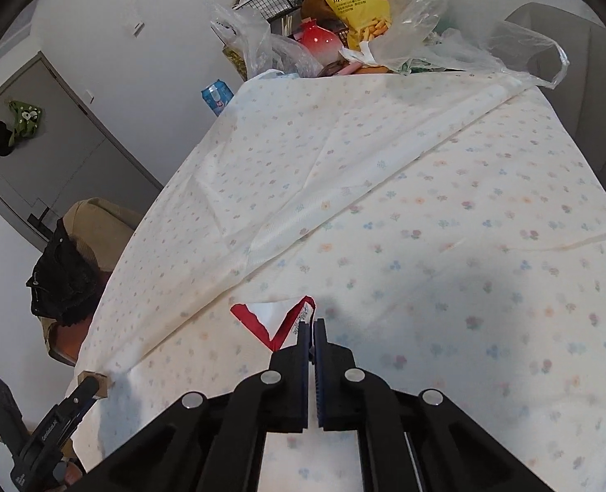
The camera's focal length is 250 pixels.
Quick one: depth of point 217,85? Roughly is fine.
483 mm

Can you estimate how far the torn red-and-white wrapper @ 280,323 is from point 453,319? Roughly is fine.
100 mm

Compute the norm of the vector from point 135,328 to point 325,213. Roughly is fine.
264 mm

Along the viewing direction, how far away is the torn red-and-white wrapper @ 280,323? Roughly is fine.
142 mm

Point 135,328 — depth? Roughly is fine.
251 mm

